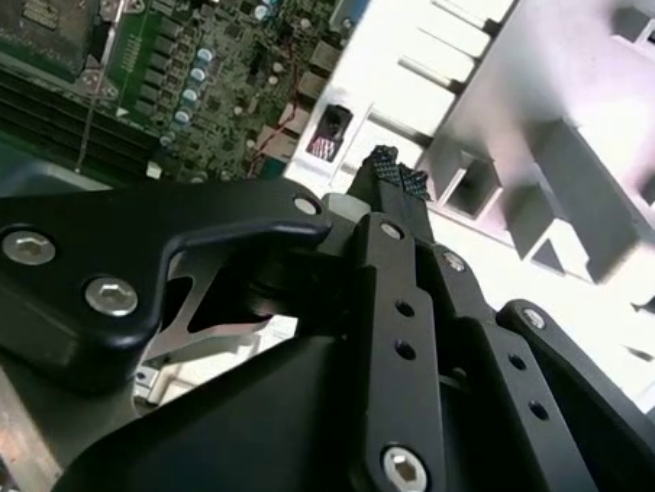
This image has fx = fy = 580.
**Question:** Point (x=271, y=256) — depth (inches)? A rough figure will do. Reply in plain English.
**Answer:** It's about 4 inches away.

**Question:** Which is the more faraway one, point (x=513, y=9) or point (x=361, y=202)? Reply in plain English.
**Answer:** It would be point (x=513, y=9).

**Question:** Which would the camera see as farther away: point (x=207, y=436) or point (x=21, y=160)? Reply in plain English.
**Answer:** The more distant is point (x=21, y=160).

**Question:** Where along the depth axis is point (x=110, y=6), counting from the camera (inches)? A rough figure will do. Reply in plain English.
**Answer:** Close to 12 inches.

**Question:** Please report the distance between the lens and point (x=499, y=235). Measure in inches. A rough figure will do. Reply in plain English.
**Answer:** Its depth is about 16 inches.

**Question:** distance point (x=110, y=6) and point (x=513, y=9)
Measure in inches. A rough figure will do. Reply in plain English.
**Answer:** That's roughly 9 inches.

